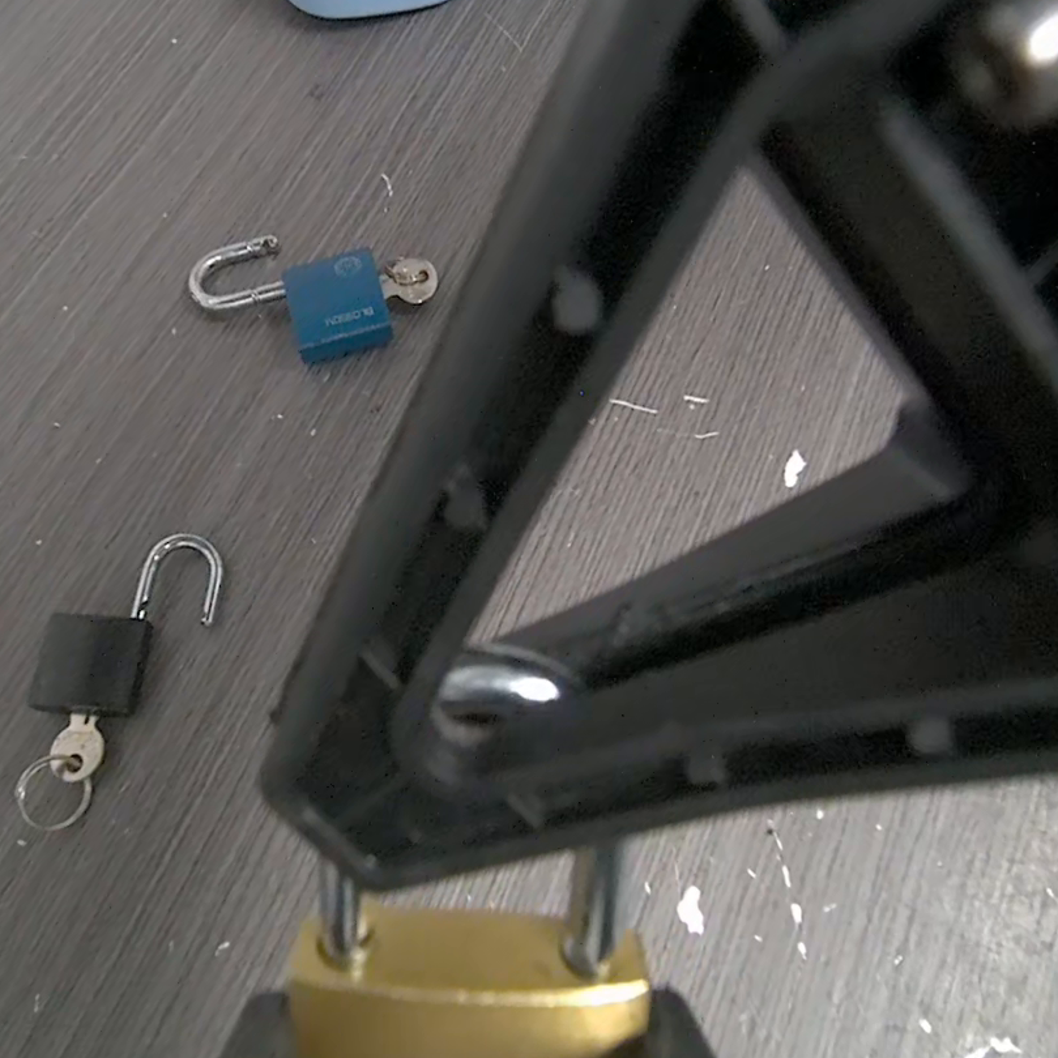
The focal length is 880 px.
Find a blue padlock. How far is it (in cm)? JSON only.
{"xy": [333, 293], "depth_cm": 32.1}
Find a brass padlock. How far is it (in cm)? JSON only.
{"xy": [472, 1022], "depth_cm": 8.5}
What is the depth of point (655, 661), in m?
0.07
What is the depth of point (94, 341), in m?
0.34
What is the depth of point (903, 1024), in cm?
23.2
